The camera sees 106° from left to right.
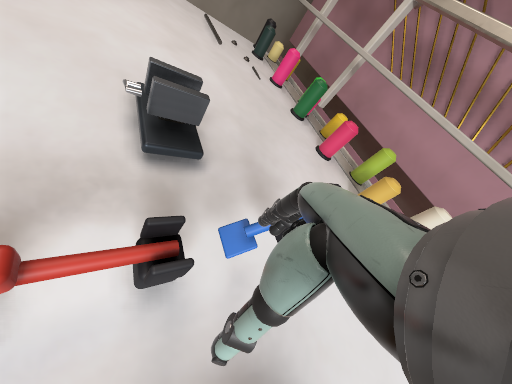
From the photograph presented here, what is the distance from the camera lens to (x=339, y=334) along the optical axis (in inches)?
17.82

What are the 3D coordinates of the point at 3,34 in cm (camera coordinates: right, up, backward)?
(-55.7, 34.7, -42.7)

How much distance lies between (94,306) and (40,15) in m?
0.770

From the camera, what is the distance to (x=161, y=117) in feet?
1.543

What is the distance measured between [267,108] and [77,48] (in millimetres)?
741

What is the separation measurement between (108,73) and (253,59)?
3.878 feet

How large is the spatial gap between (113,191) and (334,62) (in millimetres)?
2404

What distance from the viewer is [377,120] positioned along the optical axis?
5.586ft

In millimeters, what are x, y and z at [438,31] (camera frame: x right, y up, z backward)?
(1310, 1152, -1391)

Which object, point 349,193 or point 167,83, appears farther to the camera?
point 167,83

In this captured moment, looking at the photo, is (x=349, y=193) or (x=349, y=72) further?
(x=349, y=72)

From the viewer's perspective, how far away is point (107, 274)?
29.0 cm

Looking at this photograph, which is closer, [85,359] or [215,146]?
[85,359]

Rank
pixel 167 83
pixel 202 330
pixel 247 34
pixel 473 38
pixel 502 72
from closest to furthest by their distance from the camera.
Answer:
pixel 202 330 → pixel 167 83 → pixel 502 72 → pixel 473 38 → pixel 247 34

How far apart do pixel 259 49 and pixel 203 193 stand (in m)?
1.504

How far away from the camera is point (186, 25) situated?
108.3cm

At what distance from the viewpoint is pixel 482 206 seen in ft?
4.031

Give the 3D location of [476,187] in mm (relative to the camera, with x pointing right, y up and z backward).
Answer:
(1421, 29, -1250)

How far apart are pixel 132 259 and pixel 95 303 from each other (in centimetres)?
11.3

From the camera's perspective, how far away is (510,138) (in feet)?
3.772

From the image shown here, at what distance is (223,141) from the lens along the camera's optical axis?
642 millimetres

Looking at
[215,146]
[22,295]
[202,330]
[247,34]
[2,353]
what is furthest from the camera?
[247,34]

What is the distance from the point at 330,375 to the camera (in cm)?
38.5
